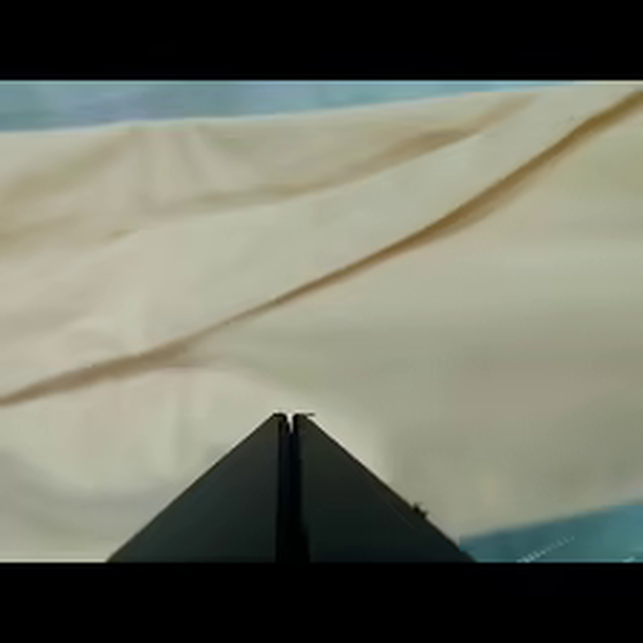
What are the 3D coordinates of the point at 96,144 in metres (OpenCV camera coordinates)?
(-0.075, -0.070, 0.255)

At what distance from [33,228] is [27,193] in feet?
0.040

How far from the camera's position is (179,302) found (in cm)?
27.0

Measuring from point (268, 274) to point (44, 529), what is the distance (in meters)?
0.130

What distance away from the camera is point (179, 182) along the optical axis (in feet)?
0.892

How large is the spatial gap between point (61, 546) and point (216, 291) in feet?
0.364

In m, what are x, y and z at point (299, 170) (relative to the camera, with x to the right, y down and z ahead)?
(0.000, -0.071, 0.301)

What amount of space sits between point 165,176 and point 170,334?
0.202 ft

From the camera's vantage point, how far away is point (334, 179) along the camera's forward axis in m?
0.310

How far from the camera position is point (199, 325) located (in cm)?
27.4

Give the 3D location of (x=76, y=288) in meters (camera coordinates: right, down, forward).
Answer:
(-0.082, -0.016, 0.253)

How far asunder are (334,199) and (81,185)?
111 mm

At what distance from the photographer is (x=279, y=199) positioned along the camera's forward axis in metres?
0.295

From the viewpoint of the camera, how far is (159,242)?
0.268 meters

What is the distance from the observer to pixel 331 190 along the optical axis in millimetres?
309

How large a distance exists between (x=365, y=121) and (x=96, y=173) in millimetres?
130

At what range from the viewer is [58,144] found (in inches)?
9.76

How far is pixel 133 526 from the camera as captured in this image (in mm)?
258
